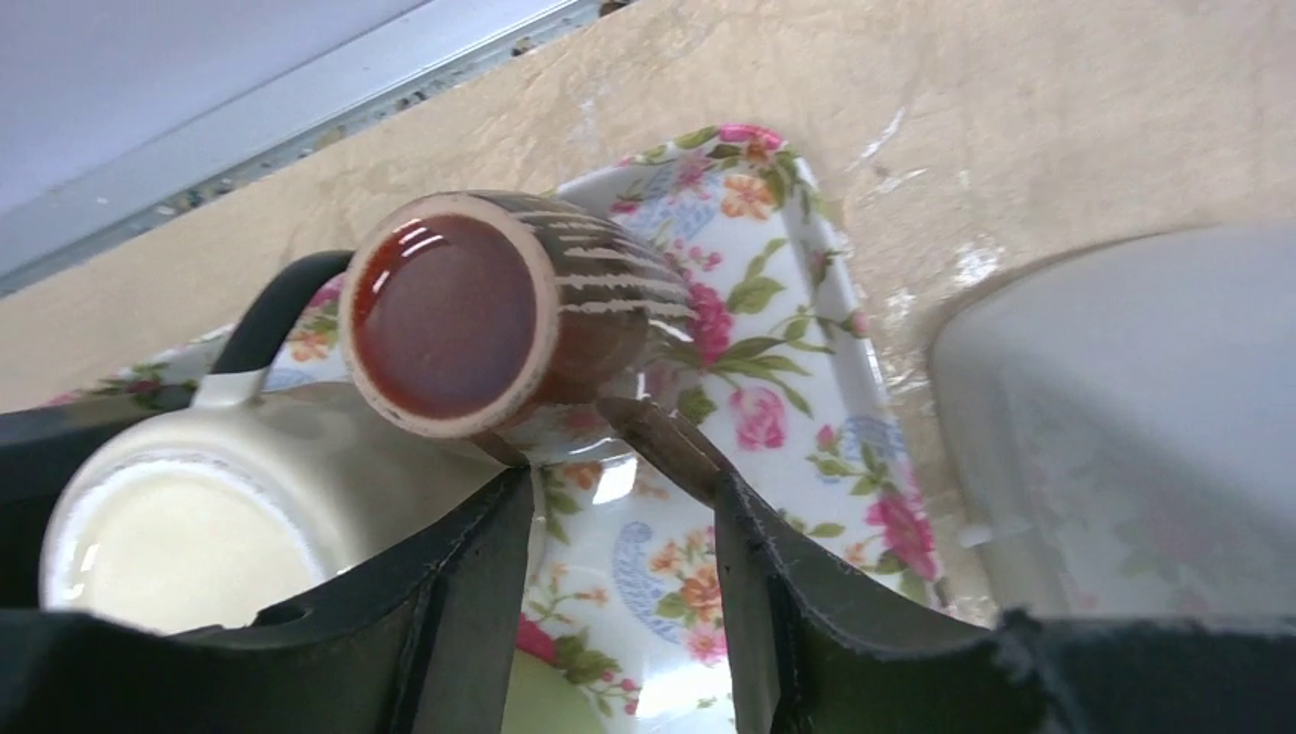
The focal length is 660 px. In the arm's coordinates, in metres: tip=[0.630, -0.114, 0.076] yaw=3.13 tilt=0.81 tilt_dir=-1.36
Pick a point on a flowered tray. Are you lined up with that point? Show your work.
Flowered tray: pixel (712, 194)
Where the gripper would land if lowered straight down: (667, 444)
Offset right in the image ≈ 0.014 m
Offset up in the image ≈ 0.072 m
Image right, in the arm's axes = (cos(yaw), sin(yaw)) = (cos(3.13), sin(3.13)) = (-1.000, 0.012)
Image up, in the arm's axes = (-sin(yaw), cos(yaw)) = (-0.012, -1.000)
Move = offset right · image right + offset up · image up = 0.014 · (-1.000, 0.012) + 0.072 · (-0.012, -1.000) = (-0.015, -0.072) m
Target = tip + move = (0.630, -0.114) + (-0.015, -0.072) = (0.615, -0.186) m
Length of the move = √((-0.015)² + (-0.072)²) = 0.074 m
Lined up (within 0.02 m)? 0.074 ≥ 0.02, so no
